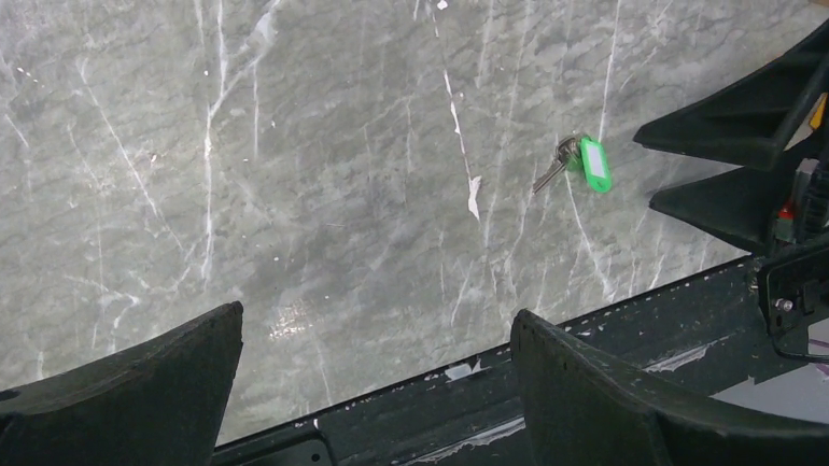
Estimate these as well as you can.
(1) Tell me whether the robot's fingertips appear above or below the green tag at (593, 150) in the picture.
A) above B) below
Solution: B
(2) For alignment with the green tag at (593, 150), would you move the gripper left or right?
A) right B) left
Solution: A
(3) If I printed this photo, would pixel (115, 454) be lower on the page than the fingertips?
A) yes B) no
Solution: A
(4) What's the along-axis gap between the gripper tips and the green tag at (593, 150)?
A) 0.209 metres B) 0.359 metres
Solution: A
